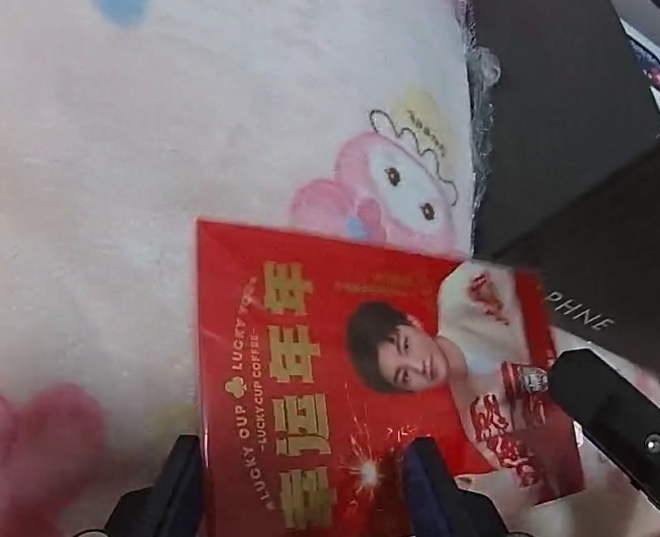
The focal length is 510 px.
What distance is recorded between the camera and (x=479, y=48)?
10.13 inches

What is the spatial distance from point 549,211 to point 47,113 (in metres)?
0.163

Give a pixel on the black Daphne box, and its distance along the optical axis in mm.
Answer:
(657,245), 163 mm

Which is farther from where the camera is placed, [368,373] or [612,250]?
[612,250]

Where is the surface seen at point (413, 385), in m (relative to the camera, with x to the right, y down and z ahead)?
(0.024, 0.033, 0.141)

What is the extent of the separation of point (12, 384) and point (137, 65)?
97 millimetres

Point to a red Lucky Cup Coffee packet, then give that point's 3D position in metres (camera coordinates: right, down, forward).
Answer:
[370,392], at (0.011, 0.034, 0.135)

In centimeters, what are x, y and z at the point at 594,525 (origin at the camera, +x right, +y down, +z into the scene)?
(14.1, 12.9, 21.1)

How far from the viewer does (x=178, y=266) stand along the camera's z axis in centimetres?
12.7

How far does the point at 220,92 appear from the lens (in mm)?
148

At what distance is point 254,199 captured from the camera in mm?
145

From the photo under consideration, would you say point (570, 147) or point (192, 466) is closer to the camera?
point (192, 466)

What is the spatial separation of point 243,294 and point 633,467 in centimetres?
11.4

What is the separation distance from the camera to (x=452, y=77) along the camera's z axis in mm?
235

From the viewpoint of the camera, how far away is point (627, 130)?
13.7 centimetres

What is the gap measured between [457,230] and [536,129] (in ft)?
0.179

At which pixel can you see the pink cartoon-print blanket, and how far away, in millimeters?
(43, 130), 115 millimeters

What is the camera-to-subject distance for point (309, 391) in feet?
0.417

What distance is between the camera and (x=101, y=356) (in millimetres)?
111

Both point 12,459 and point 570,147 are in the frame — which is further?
point 570,147
